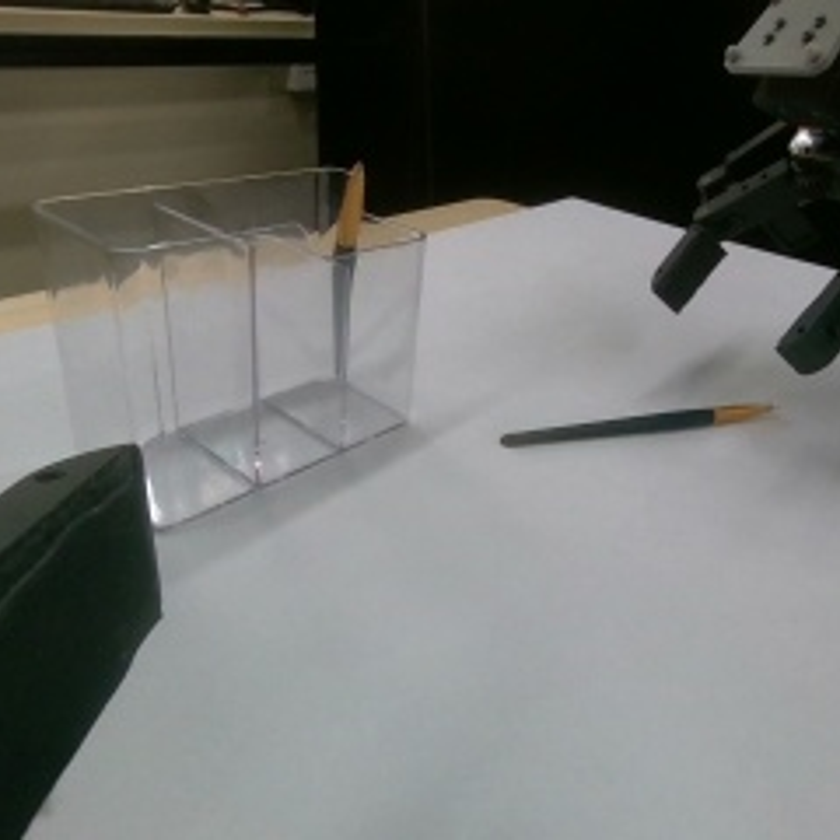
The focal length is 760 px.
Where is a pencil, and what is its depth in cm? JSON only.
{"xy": [691, 418], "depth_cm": 36.0}
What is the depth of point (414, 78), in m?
1.517
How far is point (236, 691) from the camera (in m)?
0.207
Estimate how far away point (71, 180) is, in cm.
147.4
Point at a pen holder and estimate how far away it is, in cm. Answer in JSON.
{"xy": [239, 330], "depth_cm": 24.5}
